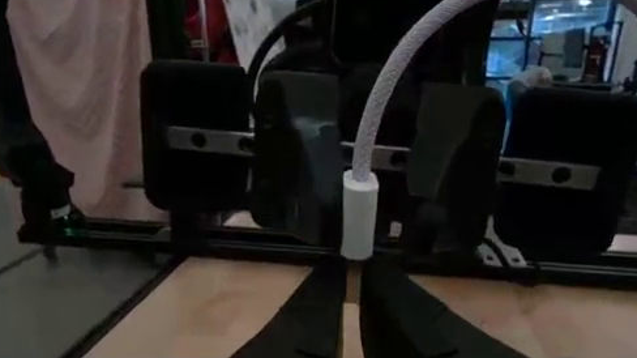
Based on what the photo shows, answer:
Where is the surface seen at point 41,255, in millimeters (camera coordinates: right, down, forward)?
(-1534, 422, 2256)

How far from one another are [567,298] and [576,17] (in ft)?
15.514

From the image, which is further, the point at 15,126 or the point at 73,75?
the point at 73,75

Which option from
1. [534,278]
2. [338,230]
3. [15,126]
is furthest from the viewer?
[15,126]

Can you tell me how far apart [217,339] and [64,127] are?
204.3 cm

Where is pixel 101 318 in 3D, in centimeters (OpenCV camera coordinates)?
(-22.5, 14.4, 42.2)

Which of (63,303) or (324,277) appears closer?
(324,277)

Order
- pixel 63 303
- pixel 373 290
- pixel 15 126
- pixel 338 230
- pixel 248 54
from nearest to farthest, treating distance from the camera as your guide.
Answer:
pixel 373 290 → pixel 338 230 → pixel 15 126 → pixel 63 303 → pixel 248 54

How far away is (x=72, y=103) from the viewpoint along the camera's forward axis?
200.7 cm

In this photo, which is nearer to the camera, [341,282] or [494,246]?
[341,282]

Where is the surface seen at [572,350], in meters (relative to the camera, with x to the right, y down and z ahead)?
(0.232, 0.157, 0.381)

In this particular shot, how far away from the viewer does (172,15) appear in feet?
1.612

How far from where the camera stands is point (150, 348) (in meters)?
0.378

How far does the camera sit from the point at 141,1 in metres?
1.872

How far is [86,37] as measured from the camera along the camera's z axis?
1.949 metres

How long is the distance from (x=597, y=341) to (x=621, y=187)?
1.038 feet

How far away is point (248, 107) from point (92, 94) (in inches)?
83.55

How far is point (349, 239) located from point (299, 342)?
1.63 inches

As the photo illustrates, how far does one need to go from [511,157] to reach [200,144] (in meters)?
0.120

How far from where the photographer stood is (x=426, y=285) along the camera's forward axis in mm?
492

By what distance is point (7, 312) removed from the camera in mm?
1719

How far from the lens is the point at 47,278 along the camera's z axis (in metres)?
1.993

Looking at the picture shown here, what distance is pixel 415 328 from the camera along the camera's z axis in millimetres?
65
